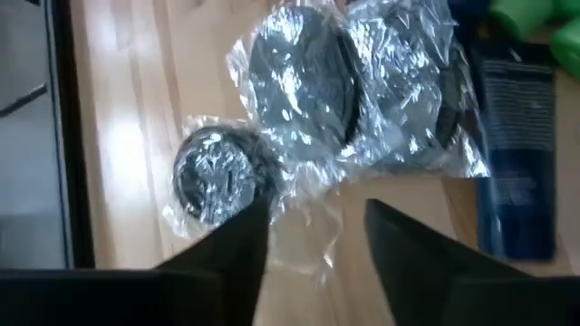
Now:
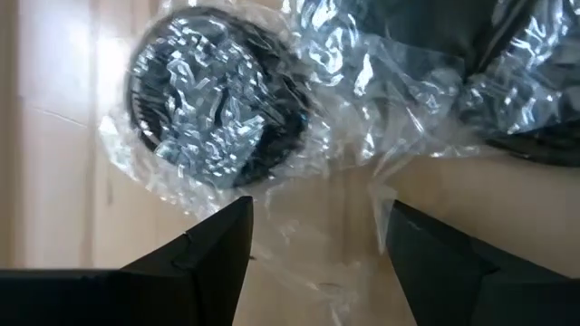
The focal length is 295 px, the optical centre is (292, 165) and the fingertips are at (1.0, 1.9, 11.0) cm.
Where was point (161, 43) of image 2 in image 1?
[189, 153]
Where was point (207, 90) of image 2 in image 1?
[220, 174]
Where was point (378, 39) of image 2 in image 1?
[298, 131]
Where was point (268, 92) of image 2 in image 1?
[252, 167]
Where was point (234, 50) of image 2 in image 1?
[229, 148]
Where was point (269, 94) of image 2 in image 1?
[253, 168]
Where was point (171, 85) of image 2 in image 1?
[200, 177]
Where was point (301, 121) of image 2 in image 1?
[273, 178]
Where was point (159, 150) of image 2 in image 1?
[201, 218]
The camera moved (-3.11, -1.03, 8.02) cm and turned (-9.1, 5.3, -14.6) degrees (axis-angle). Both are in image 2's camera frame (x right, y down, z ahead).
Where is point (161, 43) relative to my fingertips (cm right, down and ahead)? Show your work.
Match in image 1: (189, 153)
Lens distortion: small
Without the rotation = (189, 153) rotated by (9.1, -5.3, 14.6) degrees = (167, 73)
Disparity in y = 73 - 43 = 30 px
Pixels from centre = 73 - 165 = -92 px
Depth = (focal length × move down - pixels from centre × move ahead) / disparity = (295 × (-1.03) - (-92) × 8.02) / 30 = (-303.85 - (-737.84)) / 30 = 433.99 / 30 = 14.5 cm
Right of the camera = (x - centre x) × depth / focal length = (161 - 292) × 14.5 / 295 = -6.4 cm
Down from the camera = (y - centre y) × depth / focal length = (43 - 165) × 14.5 / 295 = -6.0 cm
Offset = (right, down, depth) - fingertips = (-6.4, -6.0, 14.5) - (1.0, 1.9, 11.0) = (-7.4, -7.9, 3.5) cm
Would closing now pinch that exact spot? no
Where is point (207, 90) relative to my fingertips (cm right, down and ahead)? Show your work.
Match in image 1: (220, 174)
Lens distortion: small, but the shift is too small to rely on once the turn is undone
Depth ≈ 12.2 cm
Right of the camera = (x - centre x) × depth / focal length = (207 - 292) × 12.2 / 295 = -3.5 cm
Down from the camera = (y - centre y) × depth / focal length = (90 - 165) × 12.2 / 295 = -3.1 cm
Offset = (right, down, depth) - fingertips = (-3.5, -3.1, 12.2) - (1.0, 1.9, 11.0) = (-4.5, -5.0, 1.2) cm
Would closing now pinch that exact spot? no
